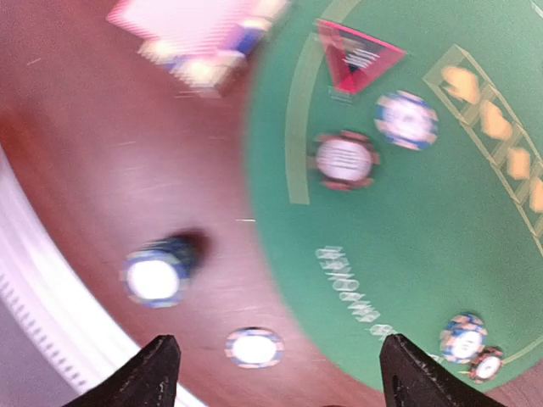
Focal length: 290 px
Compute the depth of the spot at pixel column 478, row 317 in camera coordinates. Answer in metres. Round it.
0.21 metres
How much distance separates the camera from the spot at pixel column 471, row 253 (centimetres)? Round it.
20 centimetres
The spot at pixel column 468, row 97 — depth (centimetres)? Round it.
19 centimetres
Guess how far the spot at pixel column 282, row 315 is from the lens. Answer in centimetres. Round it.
21 centimetres
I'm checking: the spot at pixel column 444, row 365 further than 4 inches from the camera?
Yes
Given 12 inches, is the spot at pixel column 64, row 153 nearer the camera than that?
Yes
